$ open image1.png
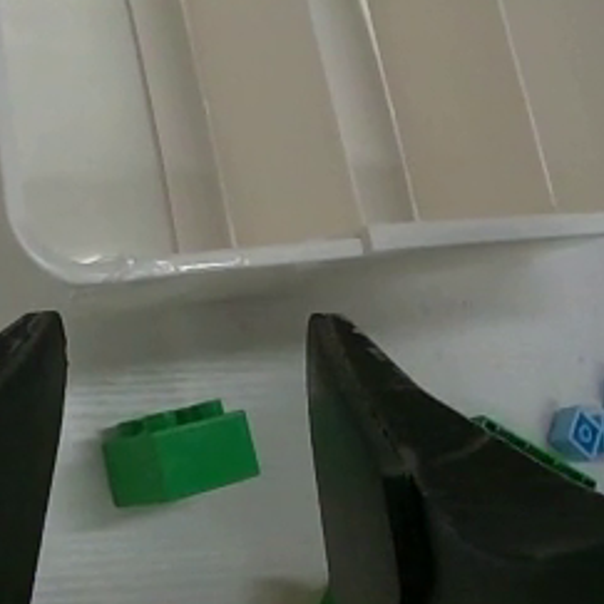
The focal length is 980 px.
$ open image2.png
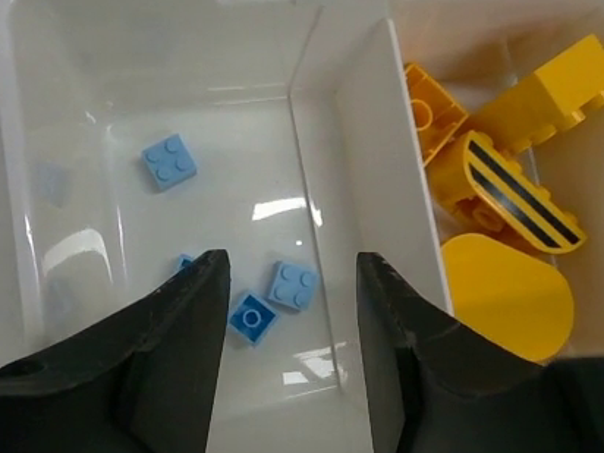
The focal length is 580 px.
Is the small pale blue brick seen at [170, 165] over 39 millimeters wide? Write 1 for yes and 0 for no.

0

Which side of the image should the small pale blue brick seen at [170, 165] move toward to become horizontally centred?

Right.

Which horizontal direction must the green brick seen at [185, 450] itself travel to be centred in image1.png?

Right.

